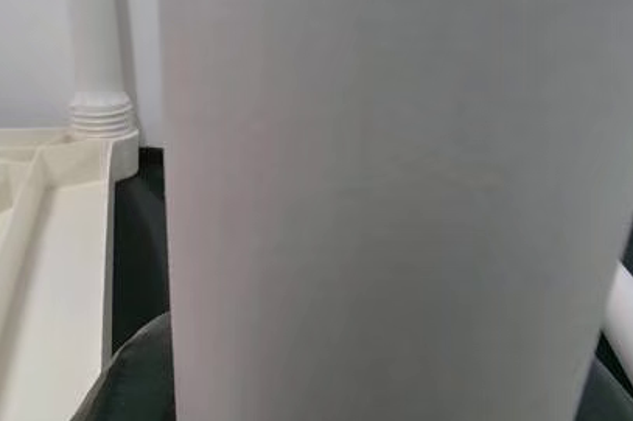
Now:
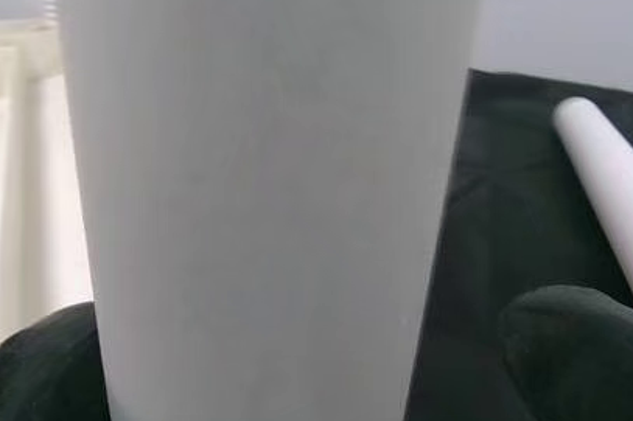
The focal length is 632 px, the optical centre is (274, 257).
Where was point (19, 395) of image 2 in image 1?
on the gripper
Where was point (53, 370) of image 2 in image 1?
on the gripper
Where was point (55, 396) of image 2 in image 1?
on the gripper
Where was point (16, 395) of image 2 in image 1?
on the gripper
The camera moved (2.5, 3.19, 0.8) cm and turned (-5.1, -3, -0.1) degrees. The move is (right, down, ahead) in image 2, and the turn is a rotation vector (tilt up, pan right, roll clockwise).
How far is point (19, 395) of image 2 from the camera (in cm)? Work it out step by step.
In image 1: it moves with the camera, so can't triangulate
Estimated depth ≈ 6.7 cm
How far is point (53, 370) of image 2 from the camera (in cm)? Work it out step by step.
In image 1: it moves with the camera, so can't triangulate
Estimated depth ≈ 7.0 cm
